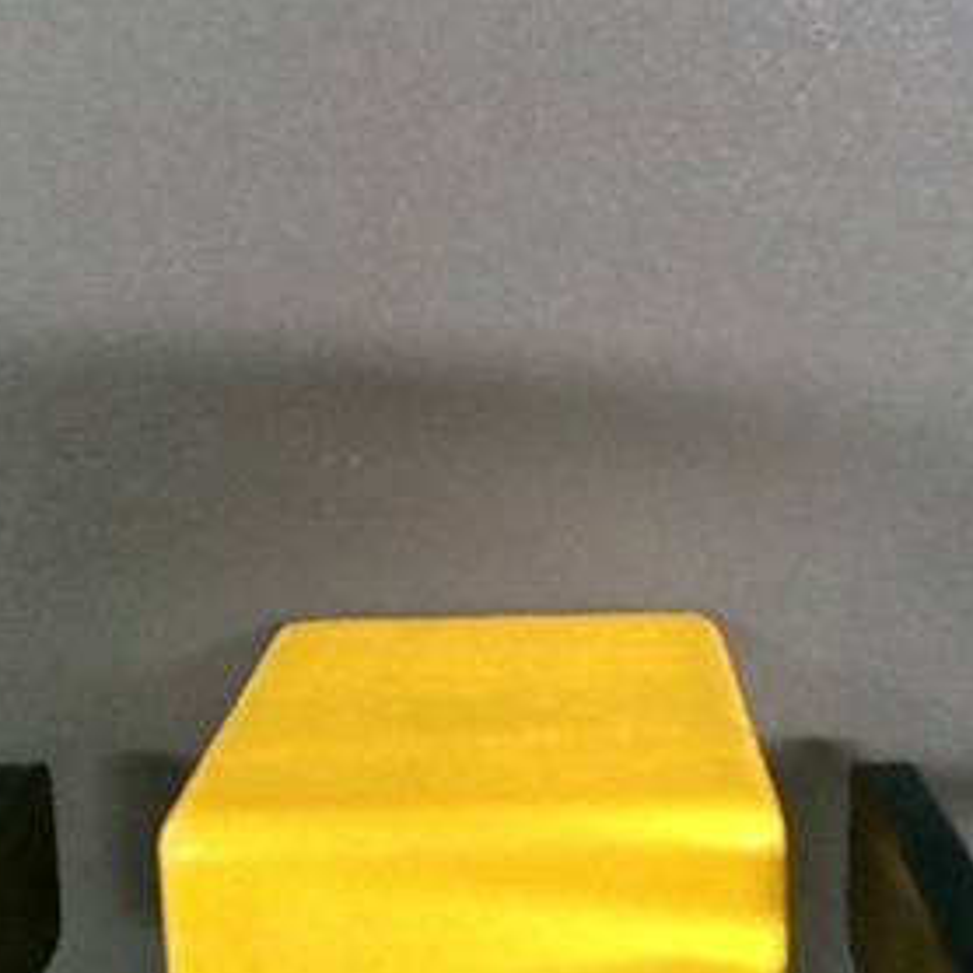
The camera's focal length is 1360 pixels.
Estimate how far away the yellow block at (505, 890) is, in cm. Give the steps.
Actual size: about 4.9 cm
Edge pixels: (166, 890), (782, 890)
Size in pixels = 782 - 166 = 616 px
Depth = focal length * actual size / size in pixels = 1360 * 4.9 / 616 = 10.8 cm
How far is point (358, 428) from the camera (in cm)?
15.3
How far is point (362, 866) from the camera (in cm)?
10.6
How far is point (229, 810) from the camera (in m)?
0.109
